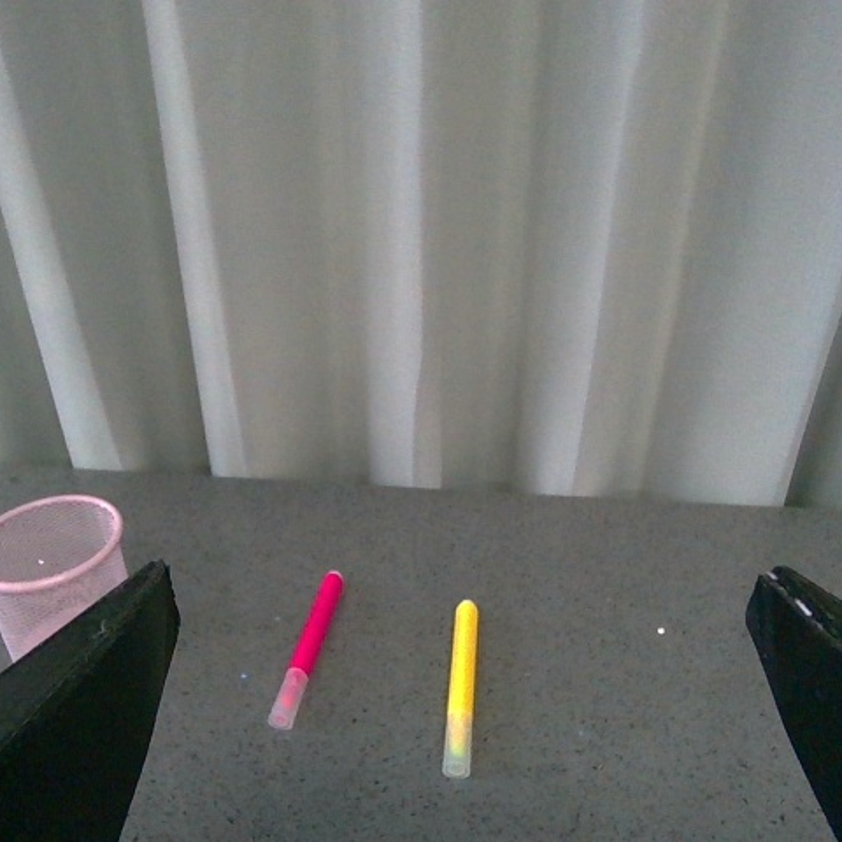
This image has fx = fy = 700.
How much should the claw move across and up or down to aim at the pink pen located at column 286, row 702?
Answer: Left 7.6 centimetres / down 29.1 centimetres
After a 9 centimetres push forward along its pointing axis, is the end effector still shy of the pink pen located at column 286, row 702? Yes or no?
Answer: Yes
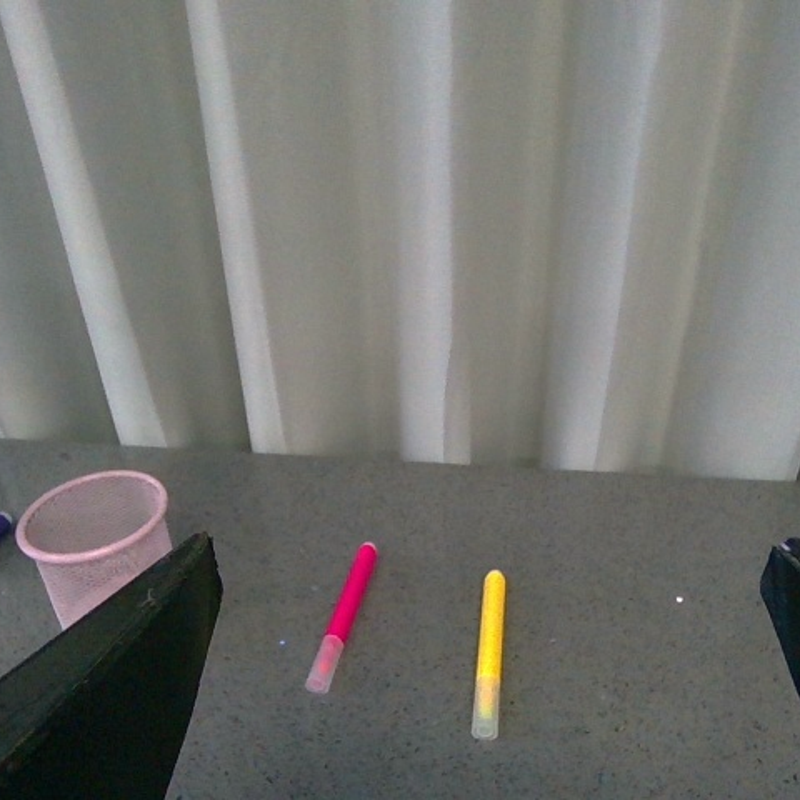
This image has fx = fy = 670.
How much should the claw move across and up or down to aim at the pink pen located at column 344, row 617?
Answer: Left 6.7 centimetres / down 28.6 centimetres
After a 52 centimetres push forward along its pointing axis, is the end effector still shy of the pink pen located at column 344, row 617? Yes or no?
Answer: No
